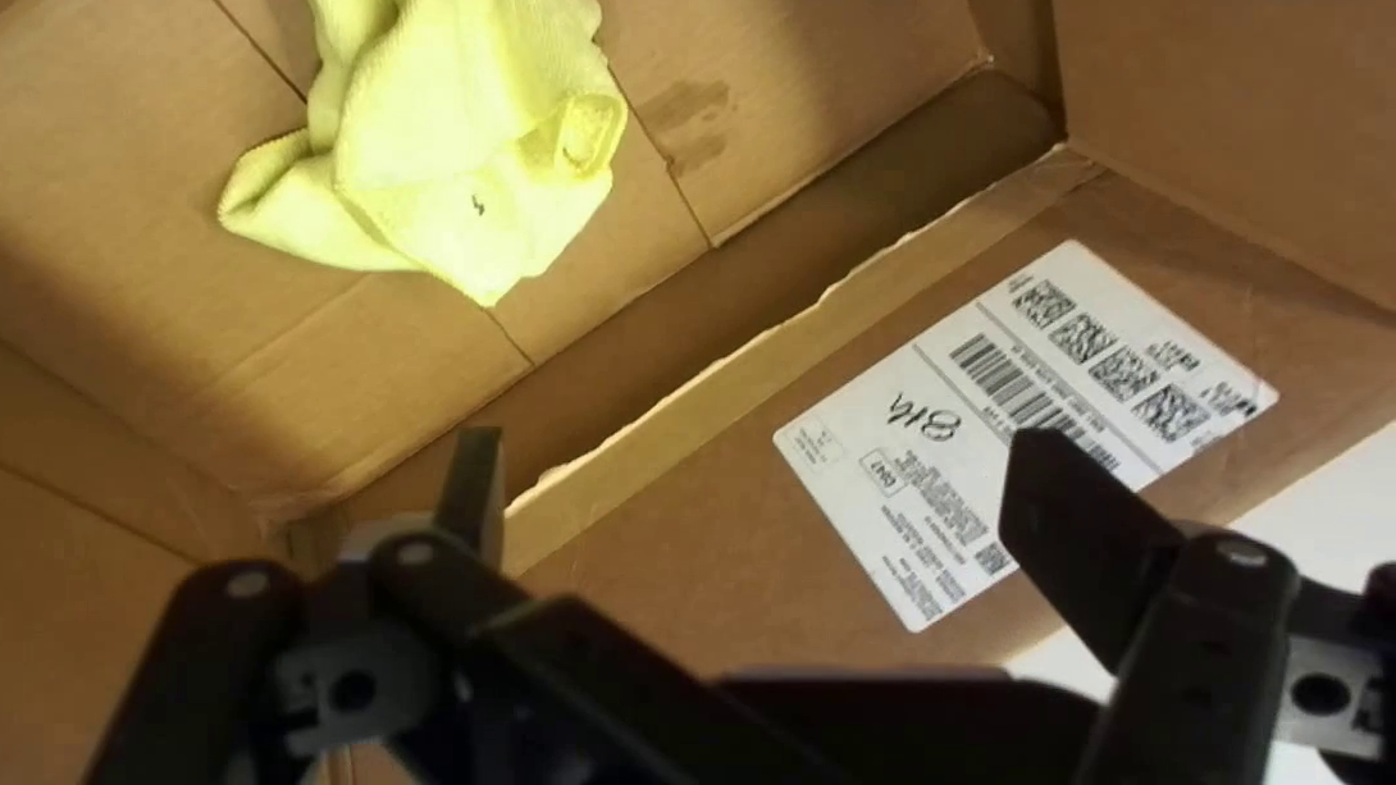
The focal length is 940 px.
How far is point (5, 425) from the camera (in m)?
0.386
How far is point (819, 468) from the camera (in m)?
0.402
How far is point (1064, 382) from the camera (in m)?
0.374
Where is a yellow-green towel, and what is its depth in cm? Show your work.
Location: (457, 100)
Edges: (317, 50), (621, 140)
Size in the image = √((621 - 317)² + (140 - 50)²) = 317 px
Physical size ≈ 13.2 cm
Distance = focal length · physical size / size in the image = 940 · 13.2 / 317 = 39.1 cm
